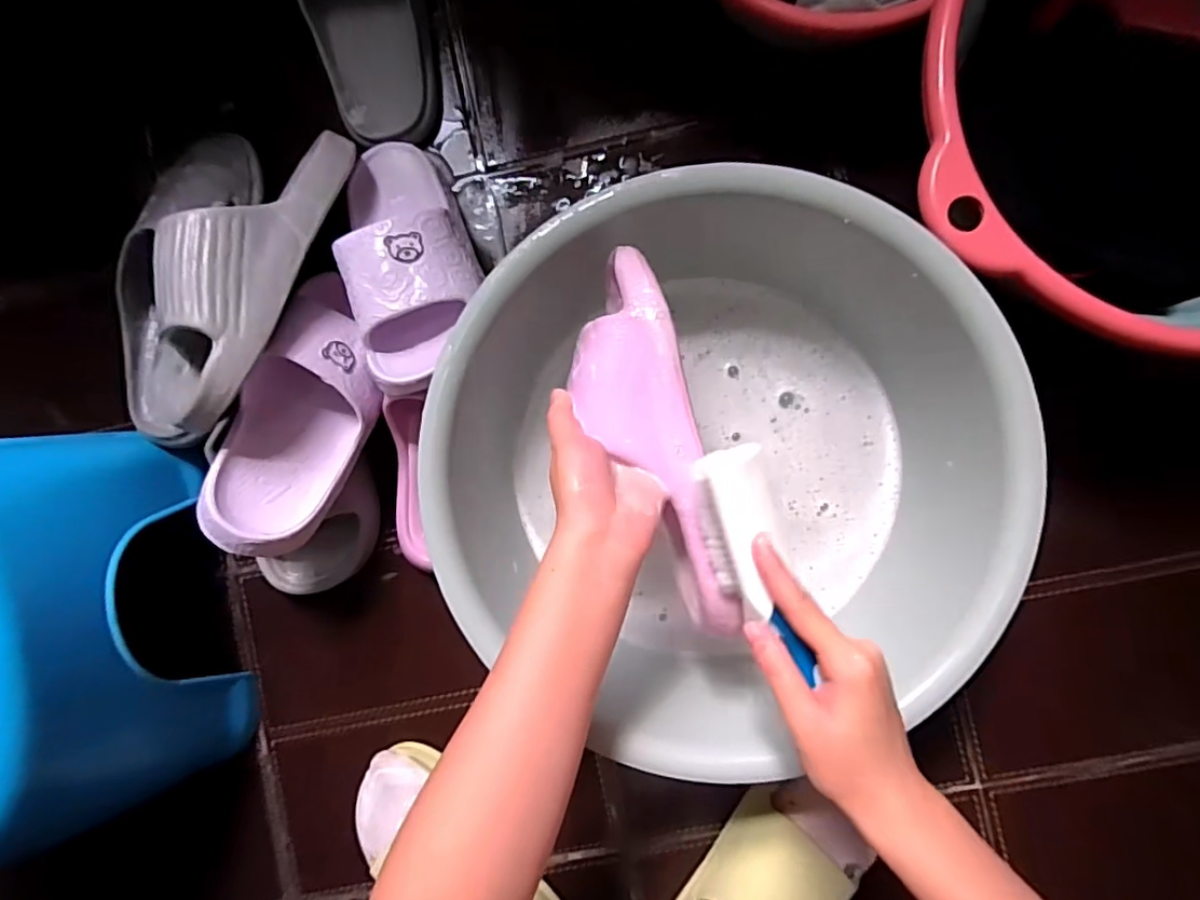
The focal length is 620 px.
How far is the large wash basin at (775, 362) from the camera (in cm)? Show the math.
Opposite edges: (421, 474), (1048, 474)
Actual span across the line of sight ≈ 46.1 cm
Span in pixels = 1048 − 421 = 627 px
Distance = focal length × actual span / span in pixels = 620 × 46.1 / 627 = 45.6 cm
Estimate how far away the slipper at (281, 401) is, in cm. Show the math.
Opposite edges: (338, 280), (213, 543)
Actual span across the line of sight ≈ 22.4 cm
Span in pixels = √((338 − 213)² + (543 − 280)²) = 291 px
Distance = focal length × actual span / span in pixels = 620 × 22.4 / 291 = 47.7 cm
